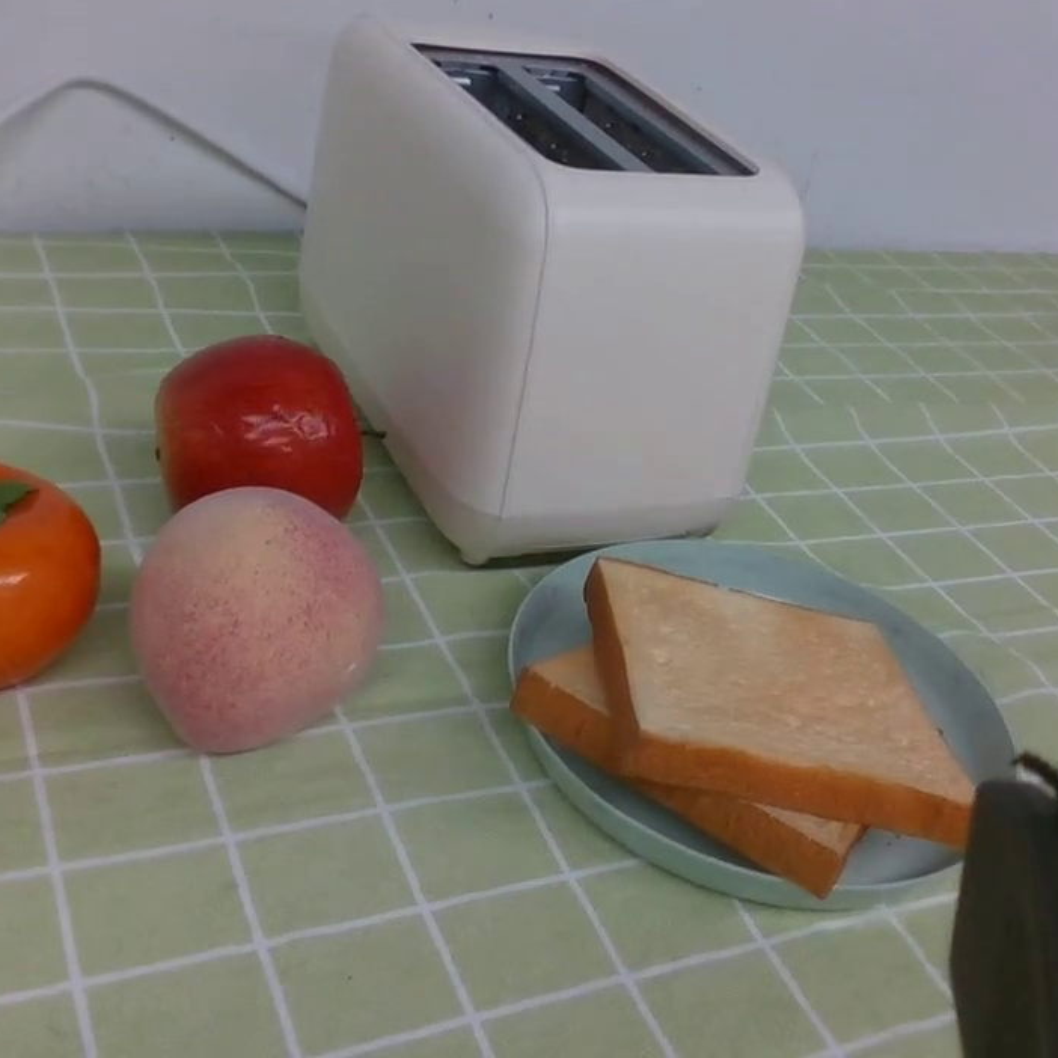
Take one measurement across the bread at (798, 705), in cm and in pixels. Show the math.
Actual span ≈ 11.8 cm
Edge pixels: (597, 662), (942, 737)
Span in the image = sqrt((942 - 597)^2 + (737 - 662)^2) = 353 px
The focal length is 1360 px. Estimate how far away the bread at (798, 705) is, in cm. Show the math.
Distance = focal length * actual span / span in the image = 1360 * 11.8 / 353 = 45.5 cm
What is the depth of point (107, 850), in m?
0.397
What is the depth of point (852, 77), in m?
0.938
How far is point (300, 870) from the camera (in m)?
0.405
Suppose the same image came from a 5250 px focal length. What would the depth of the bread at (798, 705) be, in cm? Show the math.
Distance = focal length * actual span / span in the image = 5250 * 11.8 / 353 = 175.5 cm
